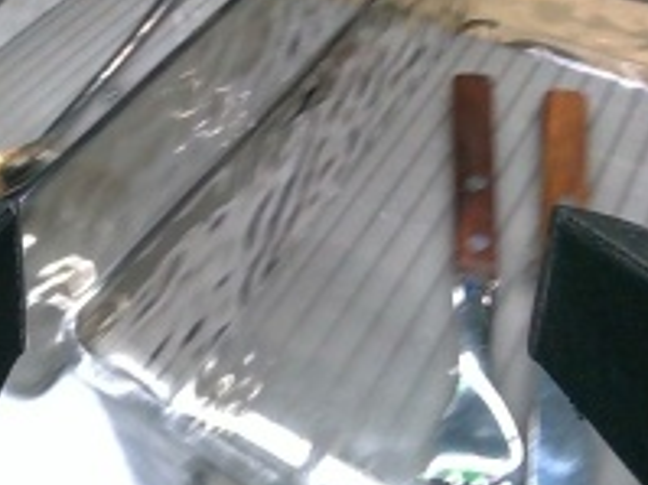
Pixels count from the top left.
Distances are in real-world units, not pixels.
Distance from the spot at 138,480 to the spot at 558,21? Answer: roughly 24.9 centimeters
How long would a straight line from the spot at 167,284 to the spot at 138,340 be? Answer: ~1.6 centimeters
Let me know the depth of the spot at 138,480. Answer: I'd estimate 20.0 centimeters.
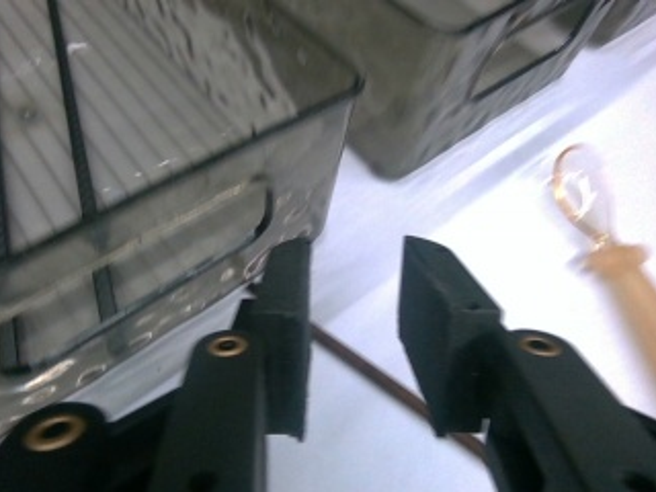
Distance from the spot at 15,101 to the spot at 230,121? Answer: roughly 10.0 centimeters
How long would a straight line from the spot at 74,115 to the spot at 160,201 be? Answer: ~13.4 centimeters
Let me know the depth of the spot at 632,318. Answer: I'd estimate 18.5 centimeters.
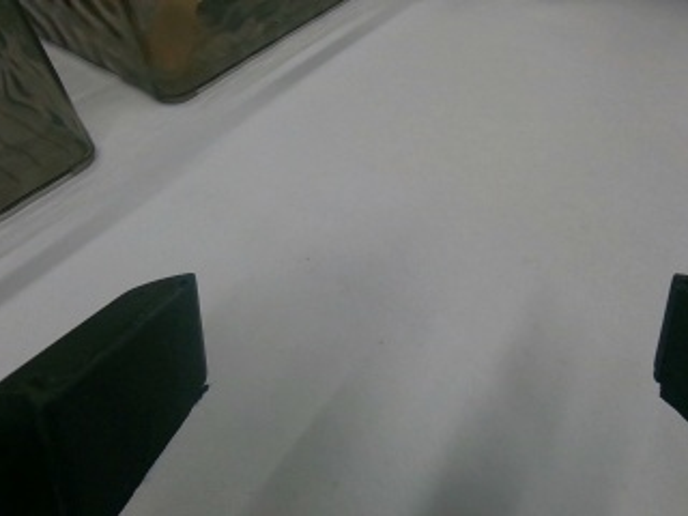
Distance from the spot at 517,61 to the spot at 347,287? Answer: roughly 17.1 centimeters
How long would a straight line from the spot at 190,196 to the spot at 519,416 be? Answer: ~13.9 centimeters
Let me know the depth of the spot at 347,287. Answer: I'd estimate 15.9 centimeters.
